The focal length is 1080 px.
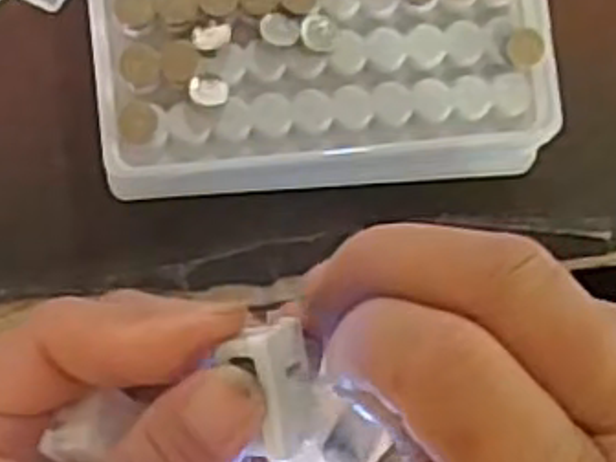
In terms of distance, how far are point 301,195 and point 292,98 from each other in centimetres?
3.8

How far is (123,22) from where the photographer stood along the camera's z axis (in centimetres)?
30.1

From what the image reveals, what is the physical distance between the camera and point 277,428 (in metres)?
0.217

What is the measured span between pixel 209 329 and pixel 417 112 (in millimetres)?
118

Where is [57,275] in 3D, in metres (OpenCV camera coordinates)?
(-0.075, 0.013, 0.322)

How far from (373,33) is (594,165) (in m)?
0.088

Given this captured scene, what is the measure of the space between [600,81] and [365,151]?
0.291 ft

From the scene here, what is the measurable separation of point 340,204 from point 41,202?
0.091m

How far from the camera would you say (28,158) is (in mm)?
326

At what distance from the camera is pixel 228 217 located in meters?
0.330

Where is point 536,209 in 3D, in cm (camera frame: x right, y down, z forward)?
(7.1, -0.6, 34.4)

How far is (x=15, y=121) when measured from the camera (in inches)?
12.86

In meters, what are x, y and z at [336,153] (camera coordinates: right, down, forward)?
(0.008, -0.022, 0.314)

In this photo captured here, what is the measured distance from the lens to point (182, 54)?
299 mm

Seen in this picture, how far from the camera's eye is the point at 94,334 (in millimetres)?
224

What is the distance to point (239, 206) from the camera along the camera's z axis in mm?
331

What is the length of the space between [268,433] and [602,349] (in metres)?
0.069

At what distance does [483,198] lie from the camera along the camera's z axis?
34.4 cm
